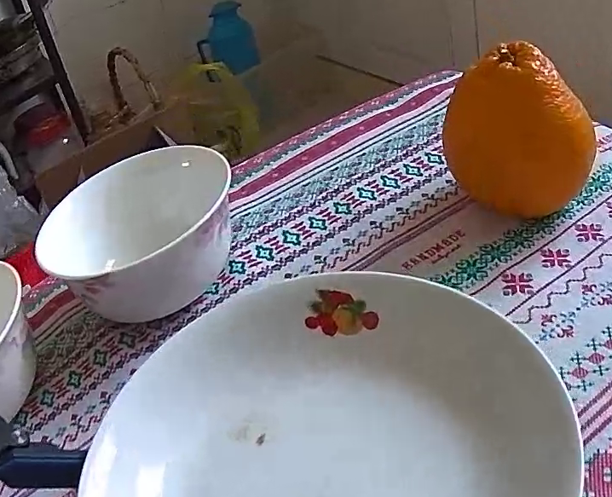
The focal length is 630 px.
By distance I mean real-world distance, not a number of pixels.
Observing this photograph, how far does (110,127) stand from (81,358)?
1.09m

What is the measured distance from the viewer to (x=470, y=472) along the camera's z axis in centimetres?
21.8

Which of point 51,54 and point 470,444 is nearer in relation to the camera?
point 470,444

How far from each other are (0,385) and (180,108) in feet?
3.12

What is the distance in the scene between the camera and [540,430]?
0.20 m

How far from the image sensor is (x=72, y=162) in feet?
3.54

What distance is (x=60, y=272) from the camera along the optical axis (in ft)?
0.95

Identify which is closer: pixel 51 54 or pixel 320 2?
pixel 51 54

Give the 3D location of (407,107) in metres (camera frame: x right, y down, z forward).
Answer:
(0.071, -0.104, 0.454)

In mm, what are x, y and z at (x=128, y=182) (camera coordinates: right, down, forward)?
(-105, -41, 366)

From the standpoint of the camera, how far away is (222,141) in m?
1.35

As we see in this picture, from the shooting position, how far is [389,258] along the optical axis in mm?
328

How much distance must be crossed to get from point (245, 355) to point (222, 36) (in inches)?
59.41

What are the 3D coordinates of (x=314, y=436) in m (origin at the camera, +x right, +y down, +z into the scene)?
(0.003, 0.075, 0.248)

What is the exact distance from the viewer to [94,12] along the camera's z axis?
5.250 feet

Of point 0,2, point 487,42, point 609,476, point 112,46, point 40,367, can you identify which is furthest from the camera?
point 112,46

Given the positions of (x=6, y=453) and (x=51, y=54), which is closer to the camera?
(x=6, y=453)

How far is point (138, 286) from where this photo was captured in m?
0.29

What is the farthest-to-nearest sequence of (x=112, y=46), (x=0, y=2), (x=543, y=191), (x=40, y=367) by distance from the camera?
(x=112, y=46), (x=0, y=2), (x=40, y=367), (x=543, y=191)

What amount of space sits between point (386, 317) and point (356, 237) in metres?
0.09

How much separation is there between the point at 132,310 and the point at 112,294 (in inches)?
0.68

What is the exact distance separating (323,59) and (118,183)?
1.51 metres

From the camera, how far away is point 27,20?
4.469 feet
